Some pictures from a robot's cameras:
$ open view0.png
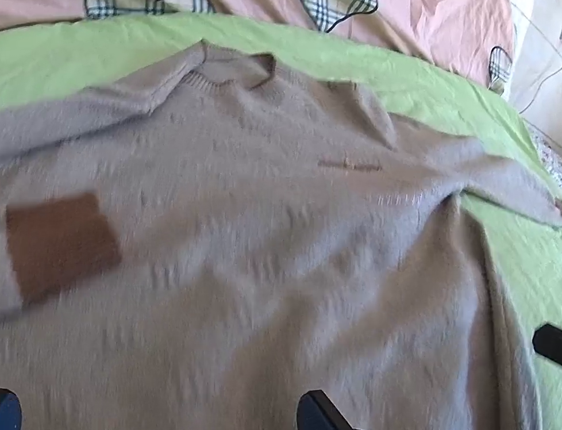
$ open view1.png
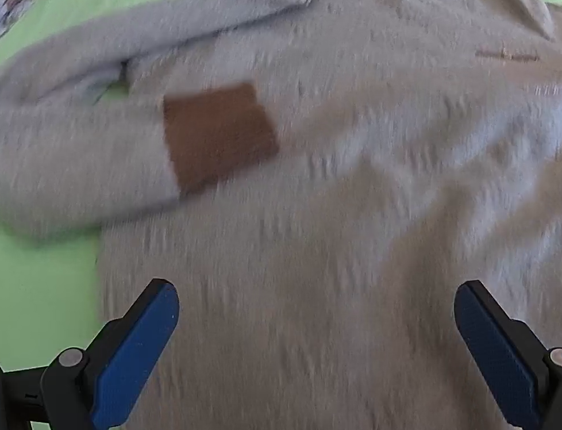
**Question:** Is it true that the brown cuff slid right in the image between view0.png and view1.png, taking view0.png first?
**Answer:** Yes

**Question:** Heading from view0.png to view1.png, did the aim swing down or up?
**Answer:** Down

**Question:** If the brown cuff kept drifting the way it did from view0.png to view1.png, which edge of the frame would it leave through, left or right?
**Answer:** Right

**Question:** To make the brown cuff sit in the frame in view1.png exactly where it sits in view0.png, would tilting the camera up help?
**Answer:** Yes

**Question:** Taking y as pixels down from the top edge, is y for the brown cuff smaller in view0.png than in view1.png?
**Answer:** No

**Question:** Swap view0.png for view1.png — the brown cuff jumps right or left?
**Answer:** Right

